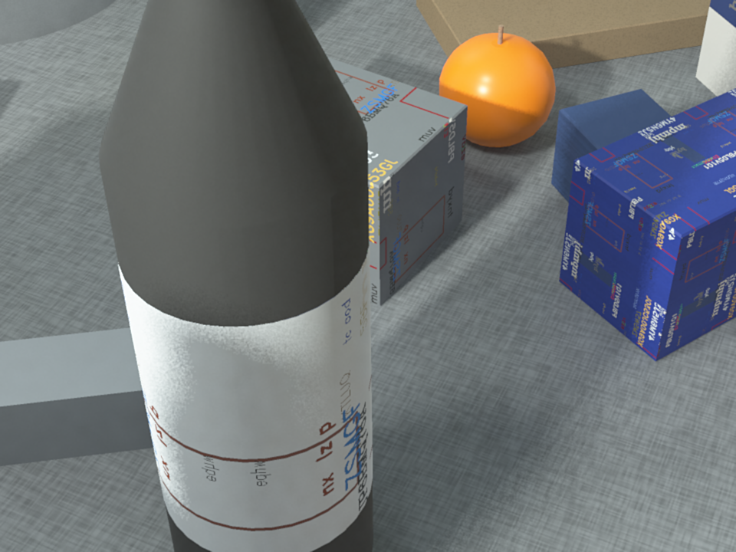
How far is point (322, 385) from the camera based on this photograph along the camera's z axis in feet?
1.207

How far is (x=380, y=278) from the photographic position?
0.556 m

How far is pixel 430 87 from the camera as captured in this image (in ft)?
2.319

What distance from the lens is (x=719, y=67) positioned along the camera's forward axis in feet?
2.249

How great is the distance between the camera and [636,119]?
0.595 metres

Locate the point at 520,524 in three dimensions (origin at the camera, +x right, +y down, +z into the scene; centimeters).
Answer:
(5.9, 9.6, 47.3)

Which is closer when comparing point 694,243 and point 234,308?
point 234,308

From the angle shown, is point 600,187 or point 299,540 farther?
point 600,187

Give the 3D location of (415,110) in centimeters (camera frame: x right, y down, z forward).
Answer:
(2.2, -7.6, 56.4)

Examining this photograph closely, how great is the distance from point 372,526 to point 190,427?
11.2 cm

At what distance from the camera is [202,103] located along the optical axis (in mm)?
307

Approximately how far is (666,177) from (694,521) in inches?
5.71

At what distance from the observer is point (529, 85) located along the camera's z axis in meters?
0.624

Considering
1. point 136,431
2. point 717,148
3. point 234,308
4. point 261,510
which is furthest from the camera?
point 717,148

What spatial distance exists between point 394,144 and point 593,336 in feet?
0.409

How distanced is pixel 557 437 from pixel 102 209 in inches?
10.44

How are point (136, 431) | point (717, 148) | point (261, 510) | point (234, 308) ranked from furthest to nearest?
point (717, 148), point (136, 431), point (261, 510), point (234, 308)

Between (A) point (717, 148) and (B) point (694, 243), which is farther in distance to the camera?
(A) point (717, 148)

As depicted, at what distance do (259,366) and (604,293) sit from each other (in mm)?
242

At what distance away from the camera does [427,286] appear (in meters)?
0.577

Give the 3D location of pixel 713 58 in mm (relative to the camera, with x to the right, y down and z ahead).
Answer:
(195, -123, 689)

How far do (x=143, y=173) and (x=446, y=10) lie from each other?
444 millimetres

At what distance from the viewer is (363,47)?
74.0 cm
